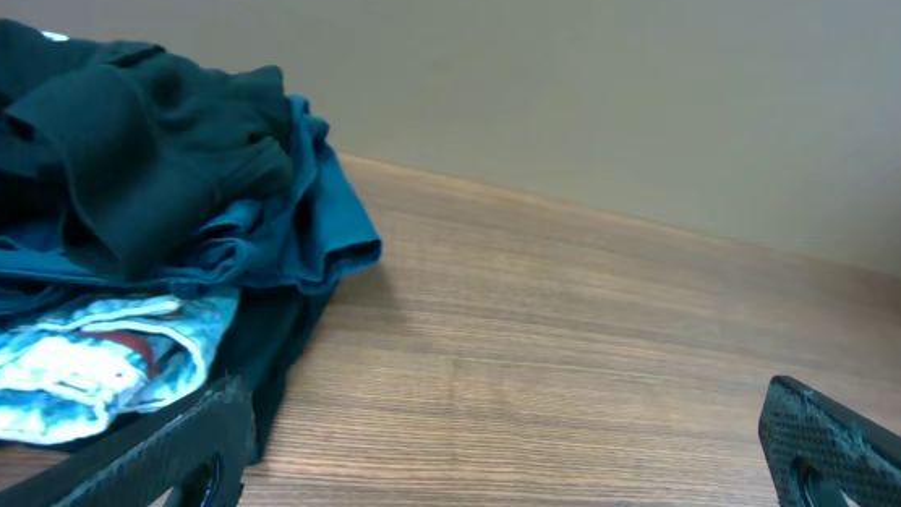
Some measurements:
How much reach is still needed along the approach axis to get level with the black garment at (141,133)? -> About 18.4 centimetres along the axis.
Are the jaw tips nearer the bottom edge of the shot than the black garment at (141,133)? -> Yes.
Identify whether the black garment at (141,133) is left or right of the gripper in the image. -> I'm going with left.
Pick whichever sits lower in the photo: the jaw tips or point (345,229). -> In the photo, the jaw tips appear lower than point (345,229).
